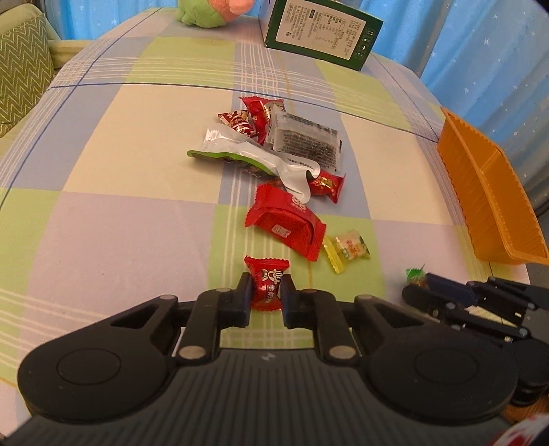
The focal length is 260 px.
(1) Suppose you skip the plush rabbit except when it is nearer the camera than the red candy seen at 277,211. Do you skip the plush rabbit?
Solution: Yes.
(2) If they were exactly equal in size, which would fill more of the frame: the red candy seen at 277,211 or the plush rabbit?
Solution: The red candy.
